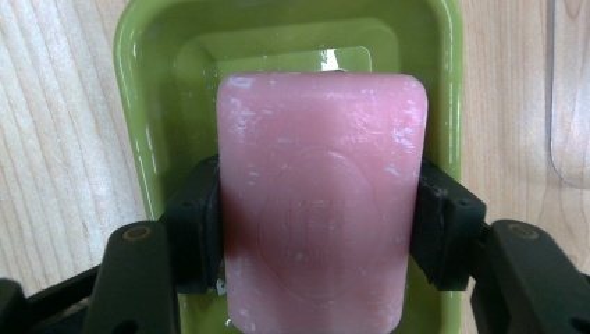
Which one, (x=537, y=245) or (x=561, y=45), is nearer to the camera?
(x=537, y=245)

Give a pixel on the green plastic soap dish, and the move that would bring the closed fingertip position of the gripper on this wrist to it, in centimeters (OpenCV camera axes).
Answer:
(142, 125), offset (-4.6, -1.8, -3.9)

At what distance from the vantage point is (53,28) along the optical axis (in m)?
0.104

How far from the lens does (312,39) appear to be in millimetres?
108

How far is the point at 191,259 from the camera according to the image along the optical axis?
7.0cm

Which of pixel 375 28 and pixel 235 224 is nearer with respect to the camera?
pixel 235 224

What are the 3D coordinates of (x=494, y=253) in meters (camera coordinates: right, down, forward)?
(0.044, 0.019, 0.066)

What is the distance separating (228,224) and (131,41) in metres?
0.049

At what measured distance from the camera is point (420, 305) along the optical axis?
84 mm

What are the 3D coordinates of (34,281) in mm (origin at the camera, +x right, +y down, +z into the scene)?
(-105, 46, 122)

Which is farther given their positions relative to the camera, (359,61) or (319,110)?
(359,61)

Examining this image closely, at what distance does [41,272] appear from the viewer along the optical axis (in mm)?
121

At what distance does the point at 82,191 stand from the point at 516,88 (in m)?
0.177

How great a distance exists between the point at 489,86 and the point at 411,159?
79mm

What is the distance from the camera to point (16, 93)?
10.8 cm

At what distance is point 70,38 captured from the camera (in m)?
0.105

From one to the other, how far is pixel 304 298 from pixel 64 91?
110mm

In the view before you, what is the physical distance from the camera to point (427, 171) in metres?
0.079
